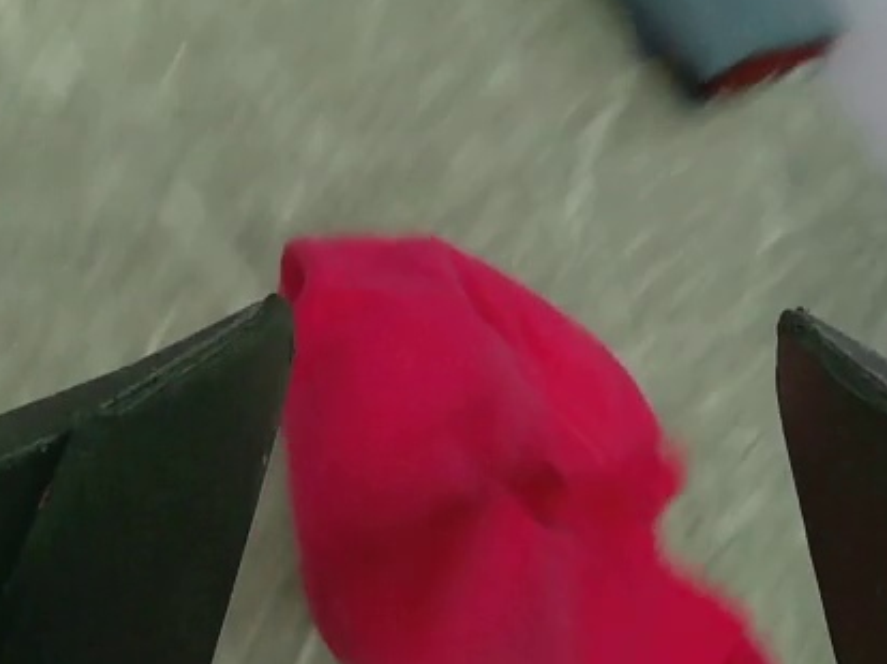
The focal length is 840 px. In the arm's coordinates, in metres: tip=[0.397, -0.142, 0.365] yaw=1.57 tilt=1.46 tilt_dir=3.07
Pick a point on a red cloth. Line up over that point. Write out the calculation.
Red cloth: at (485, 468)
Spot straight below the gripper: (208, 589)
Error right in the image ≈ 0.126 m
Error up in the image ≈ 0.069 m
Image right, in the arm's axes = (cos(yaw), sin(yaw)) = (cos(1.57), sin(1.57)) = (0.001, 1.000)
Image up, in the arm's axes = (-sin(yaw), cos(yaw)) = (-1.000, 0.001)
Move = error right × image right + error up × image up = 0.126 × (0.001, 1.000) + 0.069 × (-1.000, 0.001) = (-0.069, 0.126) m
Goal = tip + move = (0.397, -0.142) + (-0.069, 0.126) = (0.328, -0.016) m
Distance to move = √((-0.069)² + 0.126²) = 0.144 m
Lined up to begin with (within 0.02 m)? 0.144 ≥ 0.02, so no
